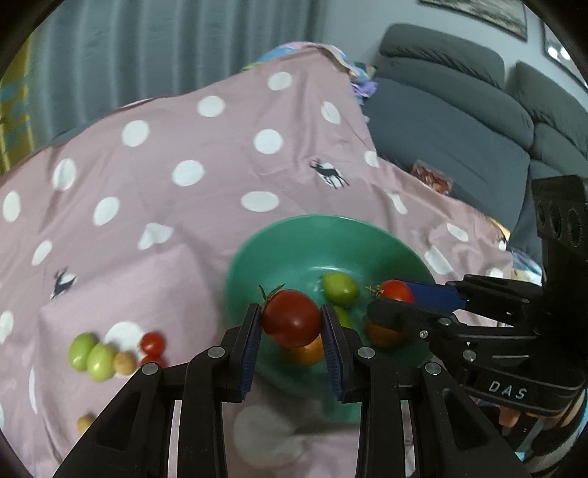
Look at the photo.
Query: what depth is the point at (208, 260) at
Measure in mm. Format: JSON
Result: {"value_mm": 288}
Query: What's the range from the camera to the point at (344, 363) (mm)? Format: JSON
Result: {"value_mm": 74}
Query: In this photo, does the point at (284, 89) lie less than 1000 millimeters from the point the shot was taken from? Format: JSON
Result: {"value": true}
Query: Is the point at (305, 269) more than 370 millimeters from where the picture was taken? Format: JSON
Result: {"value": false}
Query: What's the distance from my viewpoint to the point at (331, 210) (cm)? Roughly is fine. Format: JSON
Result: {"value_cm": 42}
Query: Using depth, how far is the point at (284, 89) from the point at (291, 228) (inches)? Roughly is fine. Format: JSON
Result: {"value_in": 18}
